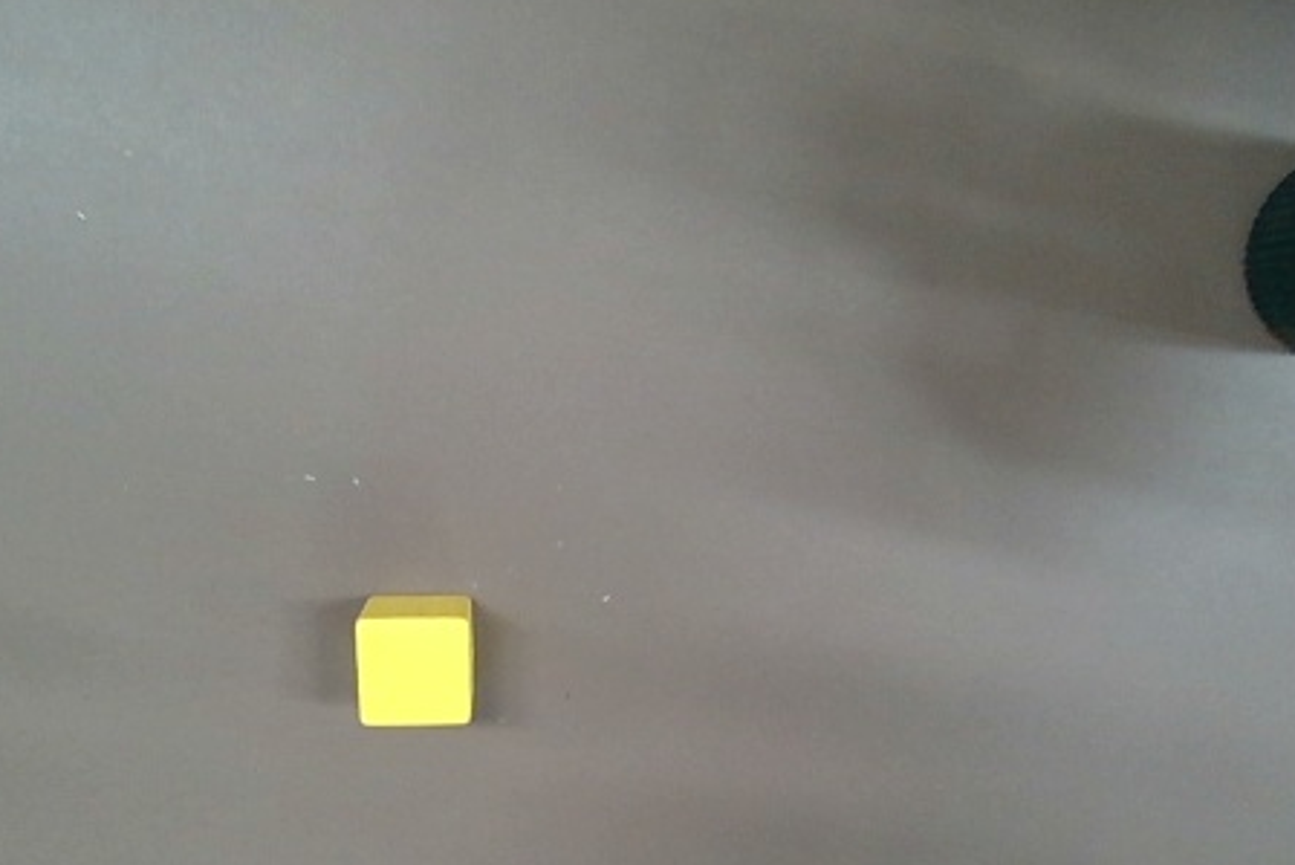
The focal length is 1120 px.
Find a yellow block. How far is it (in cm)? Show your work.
Pixel: (411, 637)
Endpoints: (414, 597), (414, 724)
Size in pixels = 724 − 597 = 127 px
Physical size ≈ 5.8 cm
Distance = focal length × physical size ÷ size in pixels = 1120 × 5.8 ÷ 127 = 51.1 cm
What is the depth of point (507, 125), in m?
0.50
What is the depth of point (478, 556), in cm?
53.8
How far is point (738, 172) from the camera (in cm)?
50.9
